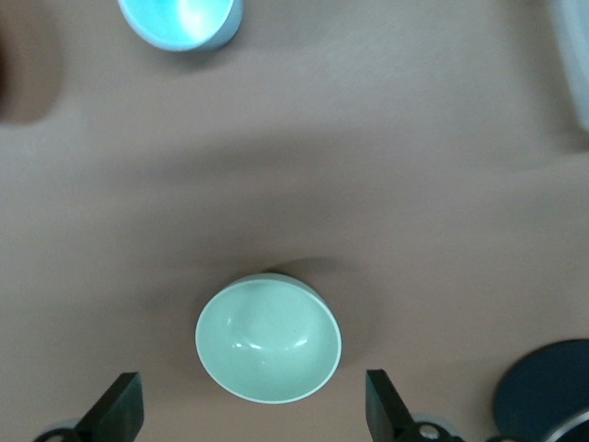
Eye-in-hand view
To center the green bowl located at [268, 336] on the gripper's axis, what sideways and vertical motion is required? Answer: right by 0.001m and down by 0.072m
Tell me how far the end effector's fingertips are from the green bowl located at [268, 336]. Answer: roughly 0.241m
